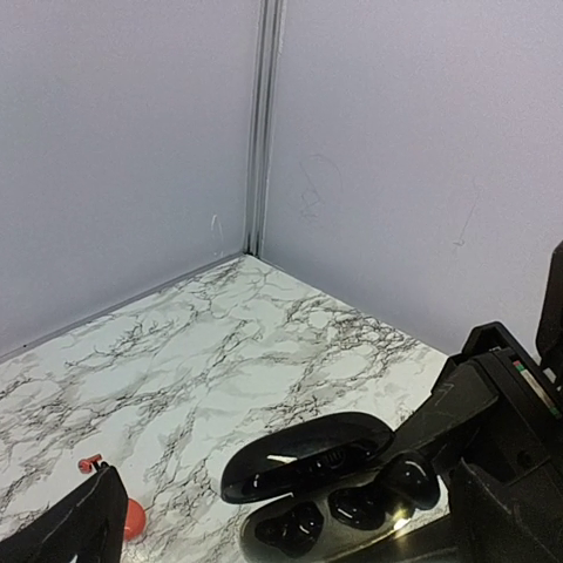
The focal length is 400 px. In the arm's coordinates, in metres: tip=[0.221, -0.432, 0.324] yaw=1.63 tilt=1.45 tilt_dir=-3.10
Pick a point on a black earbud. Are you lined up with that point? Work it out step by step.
Black earbud: at (293, 533)
Spot straight below the gripper: (282, 520)
Offset right in the image ≈ 0.003 m
Offset up in the image ≈ -0.003 m
Image right, in the arm's axes = (cos(yaw), sin(yaw)) = (cos(1.63), sin(1.63)) = (-0.059, 0.998)
Image up, in the arm's axes = (-sin(yaw), cos(yaw)) = (-0.998, -0.059)
Move = offset right × image right + offset up × image up = 0.003 × (-0.059, 0.998) + (-0.003) × (-0.998, -0.059) = (0.003, 0.003) m
Goal = tip + move = (0.221, -0.432) + (0.003, 0.003) = (0.224, -0.429) m
Length of the move = √(0.003² + 0.003²) = 0.004 m
Lined up (within 0.02 m)? 0.004 < 0.02, so yes
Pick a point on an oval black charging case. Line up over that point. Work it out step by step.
Oval black charging case: at (306, 456)
Spot straight below the gripper: (282, 520)
Offset right in the image ≈ 0.005 m
Offset up in the image ≈ 0.013 m
Image right, in the arm's axes = (cos(yaw), sin(yaw)) = (cos(1.63), sin(1.63)) = (-0.059, 0.998)
Image up, in the arm's axes = (-sin(yaw), cos(yaw)) = (-0.998, -0.059)
Move = offset right × image right + offset up × image up = 0.005 × (-0.059, 0.998) + 0.013 × (-0.998, -0.059) = (-0.013, 0.004) m
Goal = tip + move = (0.221, -0.432) + (-0.013, 0.004) = (0.208, -0.428) m
Length of the move = √((-0.013)² + 0.004²) = 0.014 m
Already lined up (within 0.02 m)? 0.014 < 0.02, so yes
